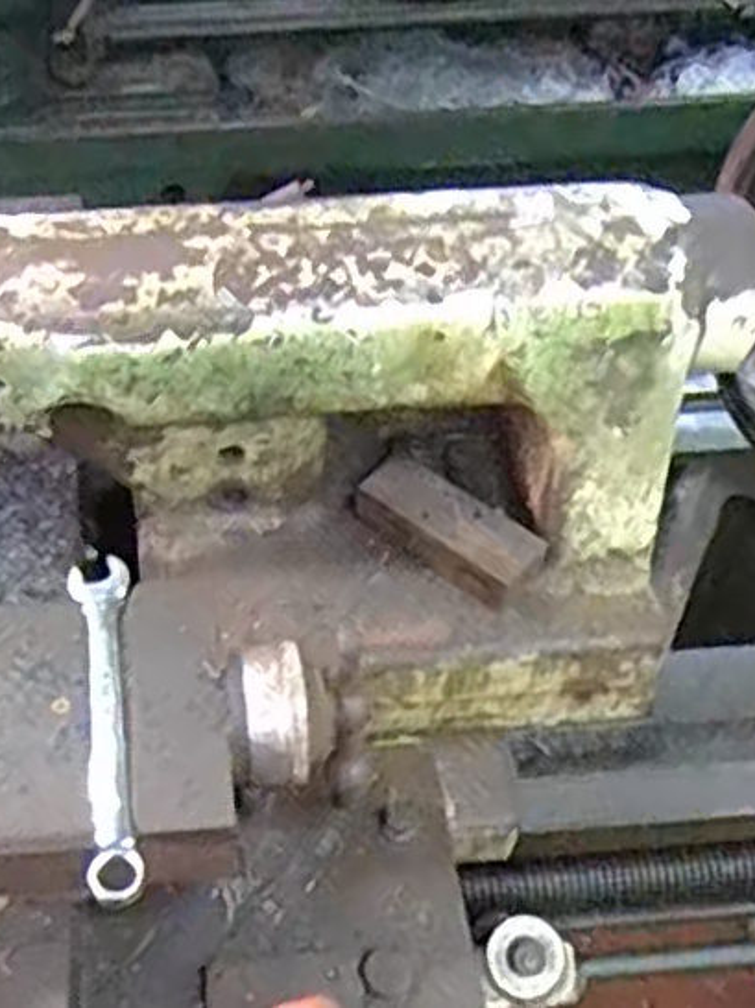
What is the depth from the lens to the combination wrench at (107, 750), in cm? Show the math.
Edges: (96, 551), (115, 908)
True size parallel to the image plane ≈ 16.8 cm
Apparent size = sqrt((115 - 96)^2 + (908 - 551)^2) = 358 px
Focal length ≈ 1200 px
Distance = focal length * true size / apparent size = 1200 * 16.8 / 358 = 56.3 cm
